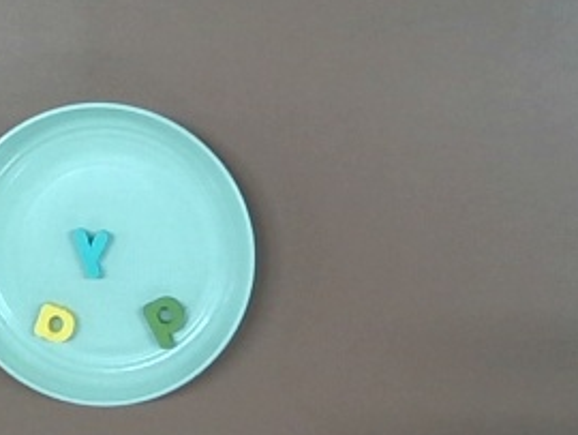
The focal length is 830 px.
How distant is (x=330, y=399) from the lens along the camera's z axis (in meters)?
0.575

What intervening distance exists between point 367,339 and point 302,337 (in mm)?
44

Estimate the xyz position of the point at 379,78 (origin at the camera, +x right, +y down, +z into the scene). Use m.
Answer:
(0.058, -0.090, 0.556)

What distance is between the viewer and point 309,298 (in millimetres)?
567

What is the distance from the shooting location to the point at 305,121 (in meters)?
0.555

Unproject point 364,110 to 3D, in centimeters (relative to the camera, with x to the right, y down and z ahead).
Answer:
(4.9, -7.0, 55.7)

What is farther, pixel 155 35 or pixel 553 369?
pixel 553 369

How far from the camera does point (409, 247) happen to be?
22.37 inches

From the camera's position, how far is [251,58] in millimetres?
549

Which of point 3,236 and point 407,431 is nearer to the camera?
point 3,236

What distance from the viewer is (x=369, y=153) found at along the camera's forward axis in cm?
56.0

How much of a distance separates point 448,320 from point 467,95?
0.151 m

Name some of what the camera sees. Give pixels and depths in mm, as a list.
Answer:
- green plate [18, 211]: 541 mm

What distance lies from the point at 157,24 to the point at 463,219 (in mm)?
240

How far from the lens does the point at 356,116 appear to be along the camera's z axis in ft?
1.828

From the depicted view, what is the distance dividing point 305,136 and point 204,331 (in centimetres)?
14.6

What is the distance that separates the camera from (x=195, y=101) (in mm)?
549
